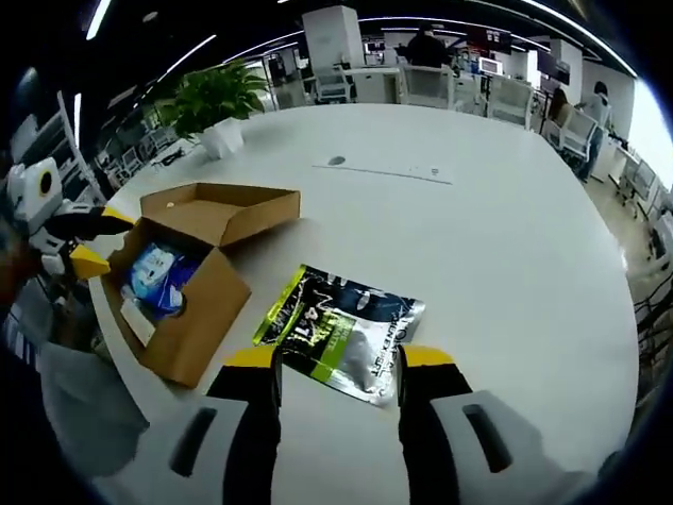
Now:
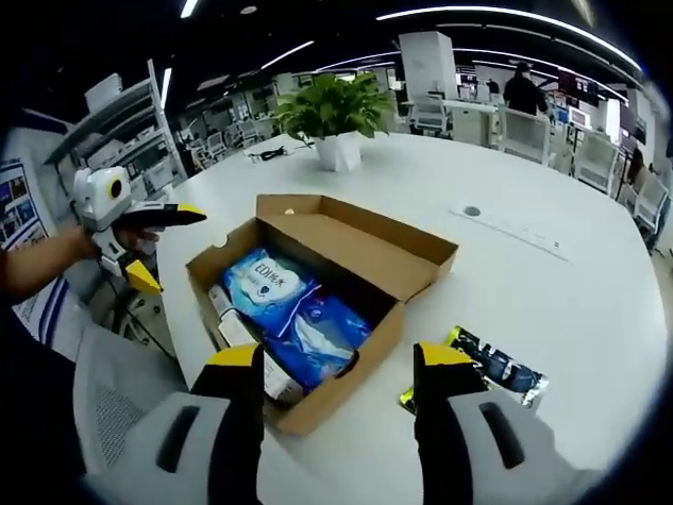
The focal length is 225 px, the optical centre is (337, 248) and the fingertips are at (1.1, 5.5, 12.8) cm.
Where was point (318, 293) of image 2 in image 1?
[183, 263]
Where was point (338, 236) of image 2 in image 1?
[200, 213]
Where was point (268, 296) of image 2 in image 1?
[153, 277]
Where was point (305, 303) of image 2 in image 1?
[175, 274]
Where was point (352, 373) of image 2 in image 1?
[190, 313]
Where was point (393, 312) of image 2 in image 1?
[211, 257]
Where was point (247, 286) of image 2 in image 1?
[141, 275]
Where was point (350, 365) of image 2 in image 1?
[183, 306]
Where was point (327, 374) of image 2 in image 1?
[169, 317]
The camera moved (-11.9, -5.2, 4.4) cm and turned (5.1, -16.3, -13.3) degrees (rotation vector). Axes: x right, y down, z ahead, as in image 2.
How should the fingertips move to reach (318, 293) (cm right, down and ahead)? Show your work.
Match in image 1: (183, 263)
Lens distortion: too large to triangulate
Depth ~ 27.9 cm
Right of the camera = (x - centre x) * depth / focal length = (318 - 337) * 27.9 / 225 = -2.4 cm
Down from the camera = (y - centre y) * depth / focal length = (293 - 248) * 27.9 / 225 = 5.6 cm
Offset = (right, down, depth) - fingertips = (-2.4, 5.6, 27.9) - (1.1, 5.5, 12.8) = (-3.5, 0.1, 15.1) cm
Is that point where the fingertips would close? no
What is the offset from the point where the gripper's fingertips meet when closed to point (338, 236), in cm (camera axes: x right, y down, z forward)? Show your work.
Match in image 1: (200, 213)
Lens distortion: too large to triangulate
Depth ~ 34.9 cm
Right of the camera = (x - centre x) * depth / focal length = (338 - 337) * 34.9 / 225 = 0.2 cm
Down from the camera = (y - centre y) * depth / focal length = (236 - 248) * 34.9 / 225 = -1.9 cm
Offset = (right, down, depth) - fingertips = (0.2, -1.9, 34.9) - (1.1, 5.5, 12.8) = (-0.9, -7.4, 22.1) cm
Is that point where the fingertips would close? no
